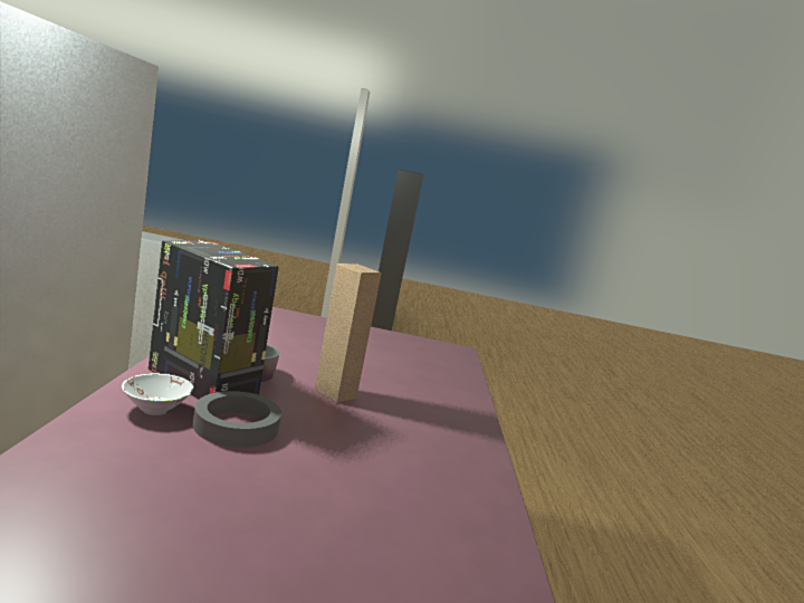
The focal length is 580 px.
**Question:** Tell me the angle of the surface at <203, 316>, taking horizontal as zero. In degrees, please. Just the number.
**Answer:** 90

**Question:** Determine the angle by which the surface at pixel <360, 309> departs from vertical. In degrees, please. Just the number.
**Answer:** 1

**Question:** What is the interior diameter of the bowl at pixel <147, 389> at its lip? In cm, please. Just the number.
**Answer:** 7.7

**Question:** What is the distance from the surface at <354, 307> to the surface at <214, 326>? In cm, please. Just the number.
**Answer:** 18.9

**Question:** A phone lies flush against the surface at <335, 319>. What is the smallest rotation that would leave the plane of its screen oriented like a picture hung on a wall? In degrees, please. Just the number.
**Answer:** 0

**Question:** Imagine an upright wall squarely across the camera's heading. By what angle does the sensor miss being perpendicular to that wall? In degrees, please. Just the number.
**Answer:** 77

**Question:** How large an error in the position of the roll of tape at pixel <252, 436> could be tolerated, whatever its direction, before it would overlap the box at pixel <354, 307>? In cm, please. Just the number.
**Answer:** 11.6

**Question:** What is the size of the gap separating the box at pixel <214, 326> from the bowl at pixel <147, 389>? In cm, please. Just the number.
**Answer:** 2.0

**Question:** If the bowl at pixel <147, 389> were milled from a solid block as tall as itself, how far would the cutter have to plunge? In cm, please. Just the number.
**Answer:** 2.3

